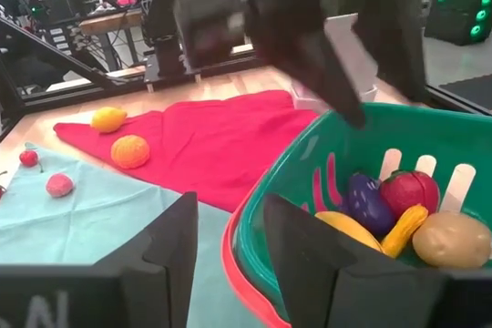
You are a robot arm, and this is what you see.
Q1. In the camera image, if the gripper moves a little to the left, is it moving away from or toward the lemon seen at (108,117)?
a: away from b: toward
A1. b

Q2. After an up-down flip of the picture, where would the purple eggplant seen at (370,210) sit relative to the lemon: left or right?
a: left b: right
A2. b

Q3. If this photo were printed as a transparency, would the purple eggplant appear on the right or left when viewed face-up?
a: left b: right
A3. b

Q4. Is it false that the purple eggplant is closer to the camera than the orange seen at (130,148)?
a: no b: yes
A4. a

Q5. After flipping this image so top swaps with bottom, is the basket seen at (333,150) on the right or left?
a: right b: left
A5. a

